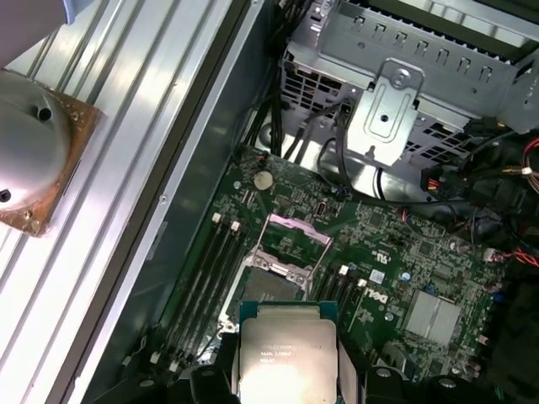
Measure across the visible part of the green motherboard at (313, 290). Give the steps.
Actual size ≈ 30.2 cm
Endpoints: (193, 243), (472, 354)
Apparent size = √((472 - 193)² + (354 - 243)²) = 300 px
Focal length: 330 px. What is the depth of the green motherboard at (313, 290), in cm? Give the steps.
Distance = focal length × actual size / apparent size = 330 × 30.2 / 300 = 33.2 cm
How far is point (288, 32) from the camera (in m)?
0.28
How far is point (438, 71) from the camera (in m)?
0.27
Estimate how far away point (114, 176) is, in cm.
37.5
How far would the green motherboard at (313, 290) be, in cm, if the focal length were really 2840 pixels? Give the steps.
Distance = focal length × actual size / apparent size = 2840 × 30.2 / 300 = 285.9 cm
